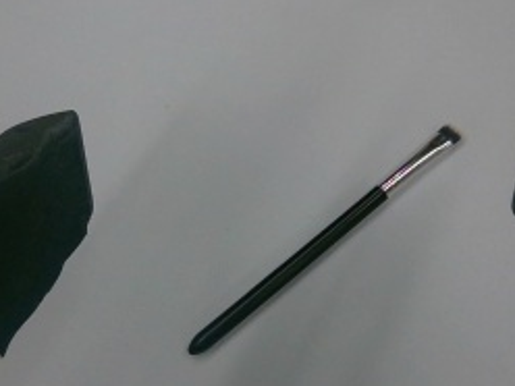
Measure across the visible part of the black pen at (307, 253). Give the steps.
Actual span ≈ 15.0 cm
Opposite edges: (190, 352), (454, 131)
Apparent span = √((454 - 190)² + (352 - 131)²) = 344 px
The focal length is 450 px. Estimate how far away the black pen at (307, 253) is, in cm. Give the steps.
Depth = focal length · actual span / apparent span = 450 · 15.0 / 344 = 19.6 cm
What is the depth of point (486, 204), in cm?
19.6
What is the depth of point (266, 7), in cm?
25.6
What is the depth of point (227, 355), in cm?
17.9
